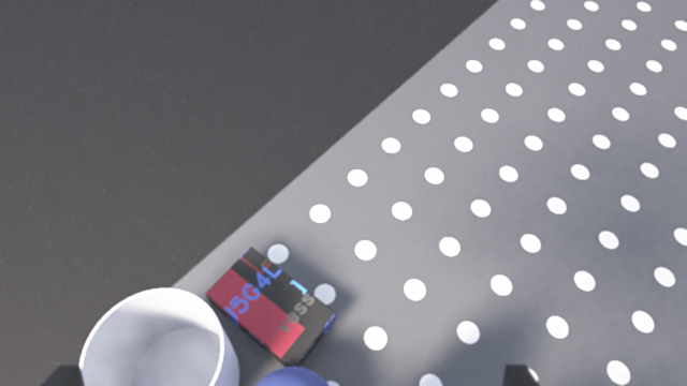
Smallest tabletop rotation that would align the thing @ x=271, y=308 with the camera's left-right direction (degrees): 37 deg
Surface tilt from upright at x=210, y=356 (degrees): 90 deg
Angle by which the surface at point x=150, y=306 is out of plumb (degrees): 0 deg
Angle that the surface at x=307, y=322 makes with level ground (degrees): 0 deg
